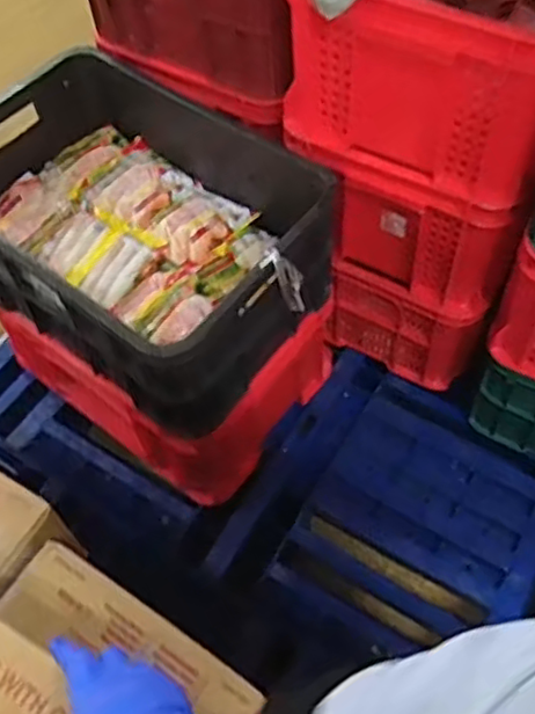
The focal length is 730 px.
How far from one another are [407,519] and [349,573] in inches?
4.97

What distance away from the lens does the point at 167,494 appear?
4.212 ft

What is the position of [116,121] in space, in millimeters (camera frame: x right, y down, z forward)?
(-262, -409, 1253)

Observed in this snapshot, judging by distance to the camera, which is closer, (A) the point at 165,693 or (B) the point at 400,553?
(A) the point at 165,693

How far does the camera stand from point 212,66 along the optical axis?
3.367 feet

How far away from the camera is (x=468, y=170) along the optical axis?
88.3 centimetres

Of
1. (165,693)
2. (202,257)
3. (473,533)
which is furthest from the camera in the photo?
(473,533)

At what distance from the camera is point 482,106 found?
805 millimetres

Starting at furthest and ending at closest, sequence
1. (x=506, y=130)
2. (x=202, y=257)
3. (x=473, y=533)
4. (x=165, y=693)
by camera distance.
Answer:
(x=473, y=533) → (x=202, y=257) → (x=506, y=130) → (x=165, y=693)

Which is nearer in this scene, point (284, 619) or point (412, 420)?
point (284, 619)

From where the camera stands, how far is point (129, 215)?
1117mm

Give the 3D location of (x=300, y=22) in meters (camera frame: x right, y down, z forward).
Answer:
(0.039, -0.398, 0.839)

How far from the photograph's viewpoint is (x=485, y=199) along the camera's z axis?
2.958ft

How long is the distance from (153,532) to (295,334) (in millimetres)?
395

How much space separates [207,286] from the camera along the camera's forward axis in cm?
102.9

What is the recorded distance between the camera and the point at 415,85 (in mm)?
835

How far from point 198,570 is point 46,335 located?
17.02 inches

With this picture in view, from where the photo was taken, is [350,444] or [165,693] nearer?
[165,693]

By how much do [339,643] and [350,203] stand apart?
2.169ft

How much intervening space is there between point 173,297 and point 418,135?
396mm

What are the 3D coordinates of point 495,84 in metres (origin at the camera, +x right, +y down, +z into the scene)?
(0.249, -0.298, 0.768)

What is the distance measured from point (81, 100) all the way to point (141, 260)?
335 millimetres

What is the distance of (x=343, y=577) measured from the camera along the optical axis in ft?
3.968
